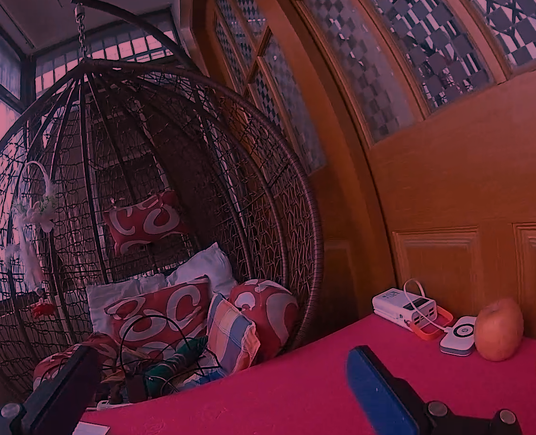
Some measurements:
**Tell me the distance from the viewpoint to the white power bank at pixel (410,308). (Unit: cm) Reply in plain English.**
Approximately 47.6 centimetres.

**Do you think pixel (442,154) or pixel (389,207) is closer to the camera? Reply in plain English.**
It's pixel (442,154).

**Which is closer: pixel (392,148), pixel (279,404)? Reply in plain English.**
Pixel (279,404), it seems.

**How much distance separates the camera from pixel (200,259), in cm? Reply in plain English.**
Pixel (200,259) sits about 105.7 centimetres away.

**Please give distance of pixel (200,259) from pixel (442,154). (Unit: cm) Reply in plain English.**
I get 87.7 centimetres.

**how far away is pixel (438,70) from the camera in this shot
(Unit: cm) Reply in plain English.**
That's 39.1 centimetres.

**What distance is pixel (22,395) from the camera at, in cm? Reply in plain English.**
That's 39.7 centimetres.

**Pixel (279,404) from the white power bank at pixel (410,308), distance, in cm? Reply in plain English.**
I'd say 28.9 centimetres.

